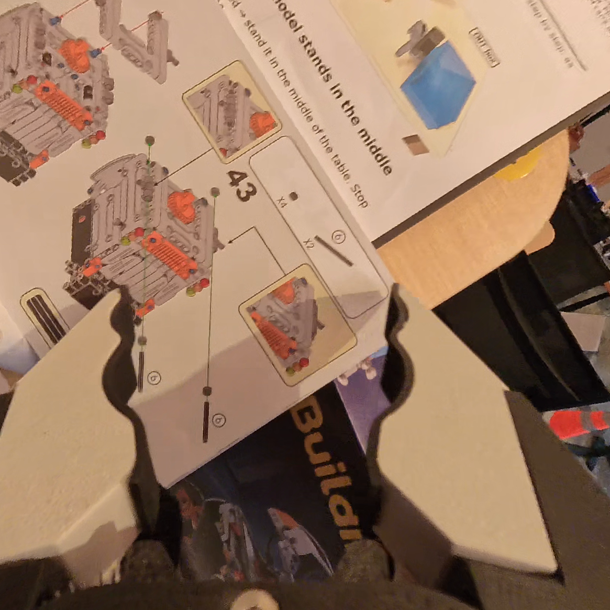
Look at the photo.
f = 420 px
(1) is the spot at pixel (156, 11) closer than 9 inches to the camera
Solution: Yes.
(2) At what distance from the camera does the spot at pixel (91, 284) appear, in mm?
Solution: 147 millimeters.
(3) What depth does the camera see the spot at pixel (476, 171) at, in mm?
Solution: 168 millimeters.
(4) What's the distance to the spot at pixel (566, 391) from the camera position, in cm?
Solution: 105.9 centimeters.
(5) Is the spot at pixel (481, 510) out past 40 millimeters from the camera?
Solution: Yes.
